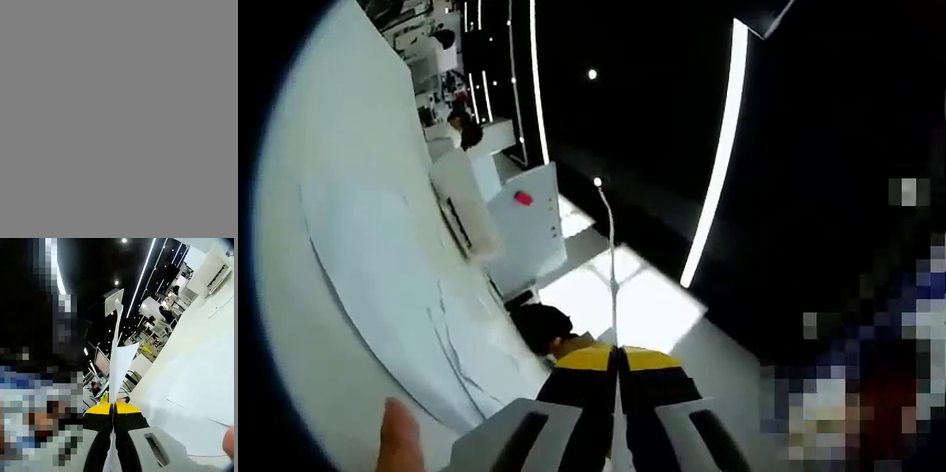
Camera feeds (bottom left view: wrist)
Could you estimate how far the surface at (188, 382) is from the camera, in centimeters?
19.7
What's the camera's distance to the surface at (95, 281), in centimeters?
227.3
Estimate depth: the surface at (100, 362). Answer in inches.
36.9
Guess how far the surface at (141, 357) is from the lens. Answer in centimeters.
211.1
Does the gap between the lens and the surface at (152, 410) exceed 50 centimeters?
No.
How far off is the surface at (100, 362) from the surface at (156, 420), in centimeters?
79.5
